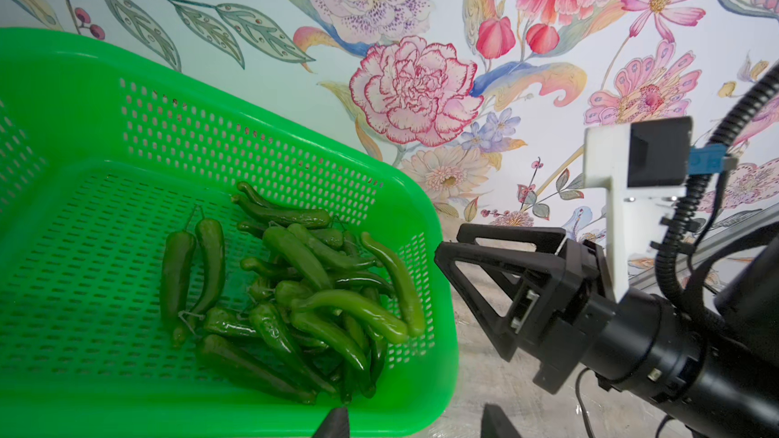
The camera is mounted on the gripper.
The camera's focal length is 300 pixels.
If the camera had to face the bright green perforated plastic basket located at (119, 143) squarely, which way would it rotate, right or left?
Left
To find the bright green perforated plastic basket located at (119, 143) in a copy of this photo flipped top-to-bottom, should you look on the right or left?
Left
